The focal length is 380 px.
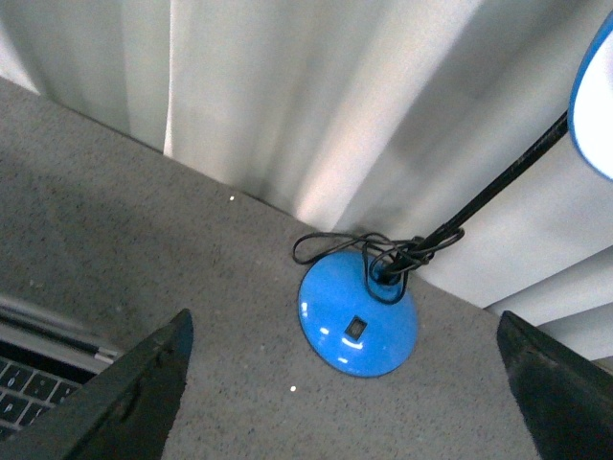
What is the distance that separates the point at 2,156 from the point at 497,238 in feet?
1.631

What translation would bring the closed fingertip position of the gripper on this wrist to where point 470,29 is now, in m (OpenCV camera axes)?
(0.093, -0.149, 0.132)

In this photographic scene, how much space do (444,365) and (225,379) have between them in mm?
242

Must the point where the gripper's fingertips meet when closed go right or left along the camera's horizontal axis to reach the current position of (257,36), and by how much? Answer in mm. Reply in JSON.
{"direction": "left", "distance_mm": 46}

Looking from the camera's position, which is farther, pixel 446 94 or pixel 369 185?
pixel 369 185

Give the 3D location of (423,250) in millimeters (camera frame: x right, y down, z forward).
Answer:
(108, 15, 353)

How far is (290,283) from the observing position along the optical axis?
0.411m

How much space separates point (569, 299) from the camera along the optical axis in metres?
0.414

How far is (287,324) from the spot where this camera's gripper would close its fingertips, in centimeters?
29.5

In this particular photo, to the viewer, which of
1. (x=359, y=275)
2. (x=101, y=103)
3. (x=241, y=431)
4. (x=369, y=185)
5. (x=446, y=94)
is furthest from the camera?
(x=101, y=103)

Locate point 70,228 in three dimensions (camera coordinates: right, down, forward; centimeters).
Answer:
(-22.5, -0.6, 36.0)

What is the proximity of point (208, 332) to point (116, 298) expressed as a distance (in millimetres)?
88

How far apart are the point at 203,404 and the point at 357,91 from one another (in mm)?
293

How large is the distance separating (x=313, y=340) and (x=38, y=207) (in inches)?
11.54

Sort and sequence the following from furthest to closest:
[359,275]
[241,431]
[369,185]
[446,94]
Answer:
[359,275] → [369,185] → [241,431] → [446,94]

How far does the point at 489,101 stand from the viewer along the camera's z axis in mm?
292

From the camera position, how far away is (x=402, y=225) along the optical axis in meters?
0.469

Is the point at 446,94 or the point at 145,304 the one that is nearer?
the point at 446,94

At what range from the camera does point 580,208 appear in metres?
0.314

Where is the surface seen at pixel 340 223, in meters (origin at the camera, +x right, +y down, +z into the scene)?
(0.038, -0.012, 0.433)

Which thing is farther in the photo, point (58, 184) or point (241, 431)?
point (58, 184)

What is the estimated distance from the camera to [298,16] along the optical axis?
11.84 inches

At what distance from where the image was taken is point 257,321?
14.84 inches

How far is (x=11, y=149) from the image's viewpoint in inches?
14.92

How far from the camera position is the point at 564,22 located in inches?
9.28

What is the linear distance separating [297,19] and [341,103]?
0.076 metres

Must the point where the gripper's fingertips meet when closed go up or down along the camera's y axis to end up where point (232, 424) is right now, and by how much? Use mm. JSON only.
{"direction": "down", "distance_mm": 139}
